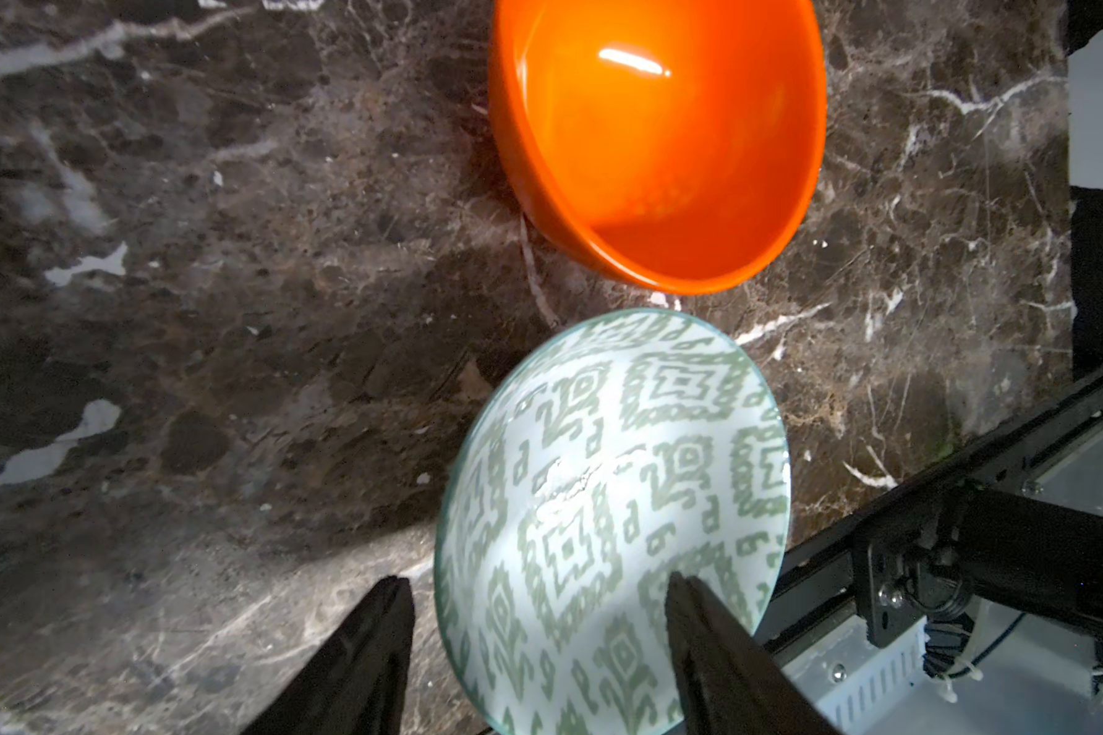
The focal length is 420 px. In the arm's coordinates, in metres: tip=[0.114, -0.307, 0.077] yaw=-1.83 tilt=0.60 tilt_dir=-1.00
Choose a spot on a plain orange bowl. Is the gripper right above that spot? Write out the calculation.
Plain orange bowl: at (658, 104)
Where the gripper would land: (487, 527)
Offset right in the picture ≈ 0.071 m
Offset up in the picture ≈ 0.140 m
Picture right, in the arm's axes = (cos(yaw), sin(yaw)) = (cos(-1.83), sin(-1.83)) = (-0.256, -0.967)
Picture up, in the arm's axes = (-sin(yaw), cos(yaw)) = (0.967, -0.256)
Move = offset right · picture right + offset up · picture up = 0.071 · (-0.256, -0.967) + 0.140 · (0.967, -0.256) = (0.117, -0.104) m
New position = tip + move = (0.114, -0.307) + (0.117, -0.104) = (0.231, -0.411) m
Length of the move = √(0.117² + (-0.104)²) = 0.157 m
Lined up (within 0.02 m)? 0.157 ≥ 0.02, so no
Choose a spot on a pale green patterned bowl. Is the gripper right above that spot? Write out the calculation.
Pale green patterned bowl: at (621, 472)
Where the gripper would land: (487, 527)
Offset right in the picture ≈ 0.060 m
Offset up in the picture ≈ 0.005 m
Picture right, in the arm's axes = (cos(yaw), sin(yaw)) = (cos(-1.83), sin(-1.83)) = (-0.256, -0.967)
Picture up, in the arm's axes = (-sin(yaw), cos(yaw)) = (0.967, -0.256)
Move = offset right · picture right + offset up · picture up = 0.060 · (-0.256, -0.967) + 0.005 · (0.967, -0.256) = (-0.011, -0.059) m
New position = tip + move = (0.114, -0.307) + (-0.011, -0.059) = (0.103, -0.366) m
Length of the move = √((-0.011)² + (-0.059)²) = 0.060 m
Lined up (within 0.02 m)? 0.060 ≥ 0.02, so no
